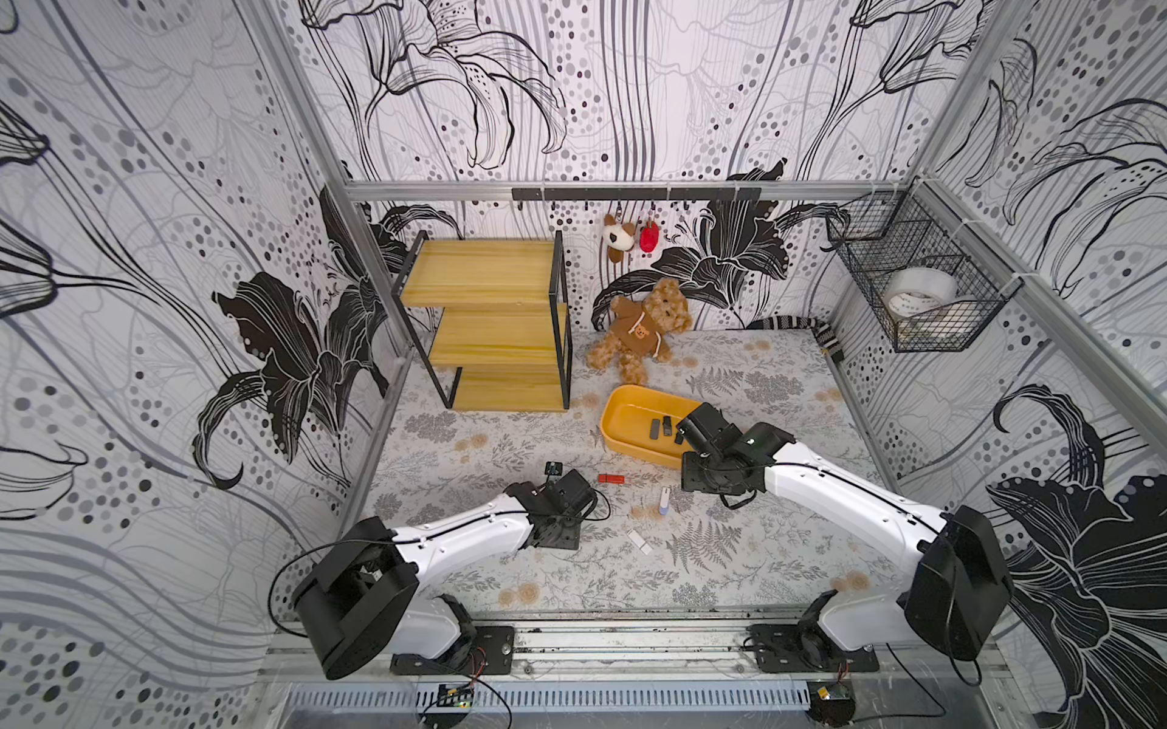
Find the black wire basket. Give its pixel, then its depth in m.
(932, 276), 0.726 m
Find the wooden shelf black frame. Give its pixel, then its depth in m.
(490, 322), 1.023 m
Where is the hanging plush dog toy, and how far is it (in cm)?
(620, 238), 96.3 cm
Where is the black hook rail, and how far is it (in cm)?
(517, 193), 92.1 cm
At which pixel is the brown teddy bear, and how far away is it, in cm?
(642, 330), 112.2 cm
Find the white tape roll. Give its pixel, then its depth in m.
(908, 292), 0.794 m
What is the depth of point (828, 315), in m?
1.234
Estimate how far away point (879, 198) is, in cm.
93.6
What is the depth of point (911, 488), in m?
0.965
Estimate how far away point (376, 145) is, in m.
0.878
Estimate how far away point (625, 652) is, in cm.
76.1
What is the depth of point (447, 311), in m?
1.058
